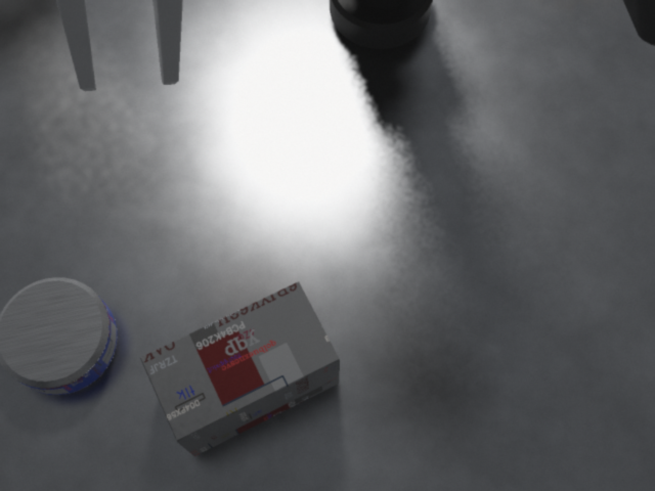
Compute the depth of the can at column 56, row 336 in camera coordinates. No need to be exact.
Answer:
25 inches
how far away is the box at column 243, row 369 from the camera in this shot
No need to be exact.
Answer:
23 inches
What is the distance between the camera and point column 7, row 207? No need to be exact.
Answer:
28 inches
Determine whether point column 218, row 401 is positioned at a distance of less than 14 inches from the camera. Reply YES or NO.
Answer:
NO
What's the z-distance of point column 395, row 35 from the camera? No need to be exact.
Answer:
29 inches
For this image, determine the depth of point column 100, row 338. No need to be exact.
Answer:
25 inches
